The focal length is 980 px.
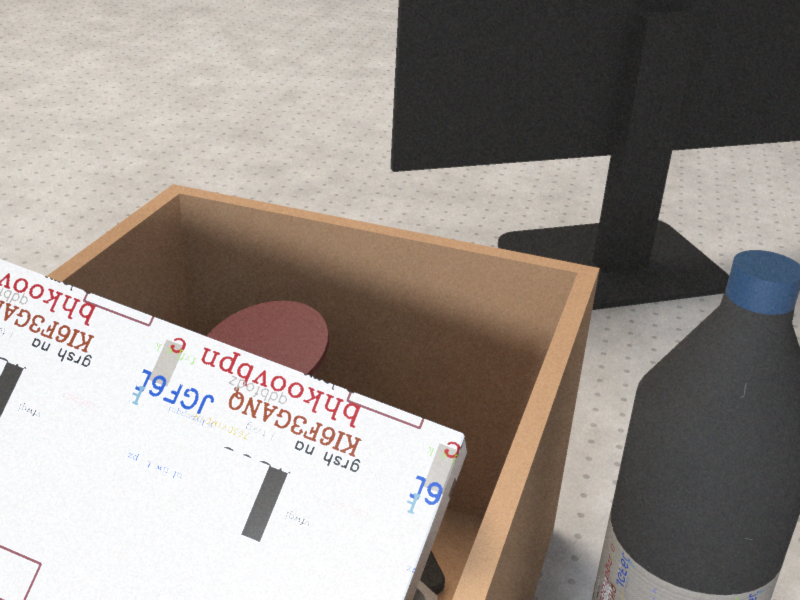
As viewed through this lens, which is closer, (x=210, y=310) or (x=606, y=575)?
(x=606, y=575)

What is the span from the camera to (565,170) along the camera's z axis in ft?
4.323

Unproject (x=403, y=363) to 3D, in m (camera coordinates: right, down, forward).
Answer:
(0.002, 0.044, 0.684)

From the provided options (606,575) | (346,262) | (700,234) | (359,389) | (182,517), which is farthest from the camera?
(700,234)

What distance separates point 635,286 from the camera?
3.382 feet

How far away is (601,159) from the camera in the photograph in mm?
1358

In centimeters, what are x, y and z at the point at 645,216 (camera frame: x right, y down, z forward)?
(25.7, -8.7, 103.1)

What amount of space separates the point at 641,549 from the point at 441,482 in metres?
0.151

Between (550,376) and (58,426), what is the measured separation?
243 millimetres

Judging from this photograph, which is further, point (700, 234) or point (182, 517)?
point (700, 234)

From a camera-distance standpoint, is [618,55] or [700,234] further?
[700,234]

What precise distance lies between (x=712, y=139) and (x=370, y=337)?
53.7cm

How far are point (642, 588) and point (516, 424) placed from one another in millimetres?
201

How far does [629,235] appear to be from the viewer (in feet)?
3.402

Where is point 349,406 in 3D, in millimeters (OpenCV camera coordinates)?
(-20, 43, 393)

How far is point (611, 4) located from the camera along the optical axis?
3.035 feet

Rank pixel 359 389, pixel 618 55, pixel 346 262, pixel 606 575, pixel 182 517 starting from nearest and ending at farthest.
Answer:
pixel 182 517 < pixel 606 575 < pixel 346 262 < pixel 359 389 < pixel 618 55

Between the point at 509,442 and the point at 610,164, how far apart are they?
427mm

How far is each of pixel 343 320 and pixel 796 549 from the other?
372mm

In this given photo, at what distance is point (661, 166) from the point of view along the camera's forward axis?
1.004 m

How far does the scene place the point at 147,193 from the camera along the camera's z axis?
1.189 meters

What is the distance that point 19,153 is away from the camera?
1.273 meters

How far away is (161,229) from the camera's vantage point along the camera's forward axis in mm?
664
